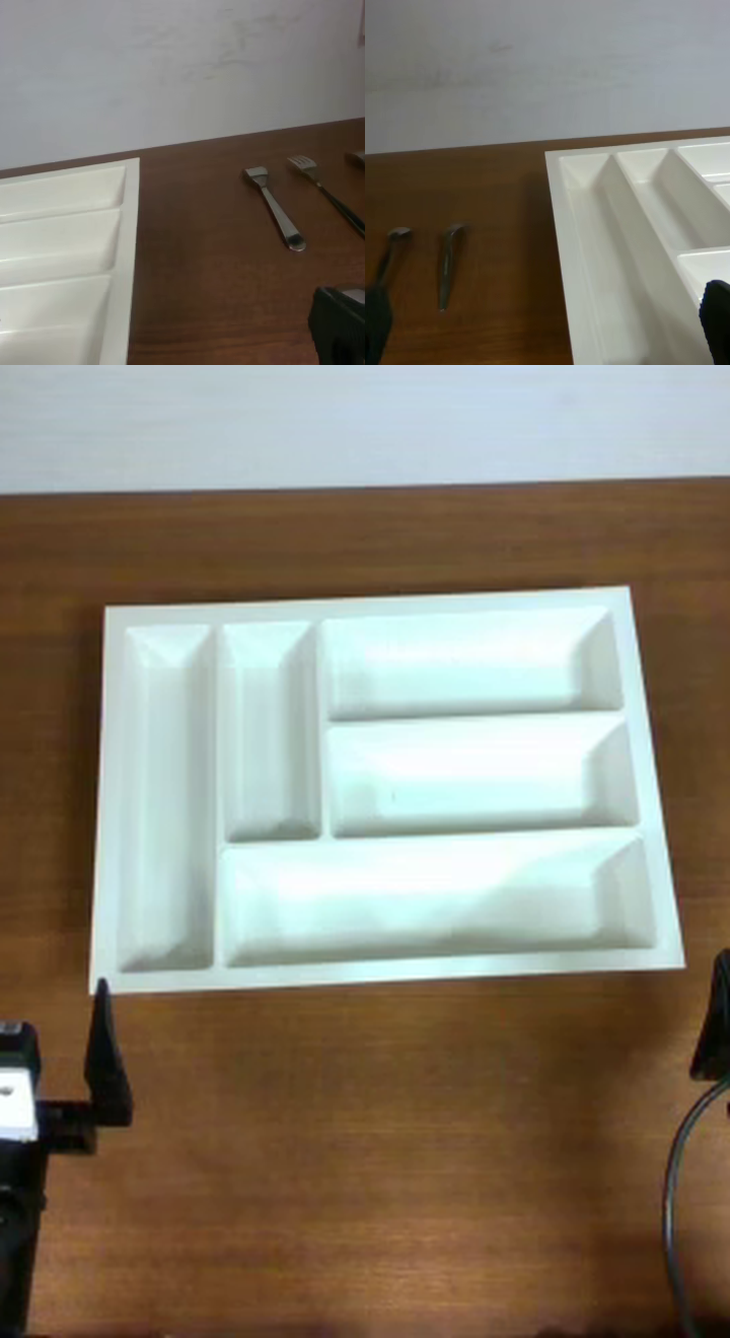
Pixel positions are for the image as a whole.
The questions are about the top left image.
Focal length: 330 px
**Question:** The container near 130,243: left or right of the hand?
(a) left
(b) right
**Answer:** a

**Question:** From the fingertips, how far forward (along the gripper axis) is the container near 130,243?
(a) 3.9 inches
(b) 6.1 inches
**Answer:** b

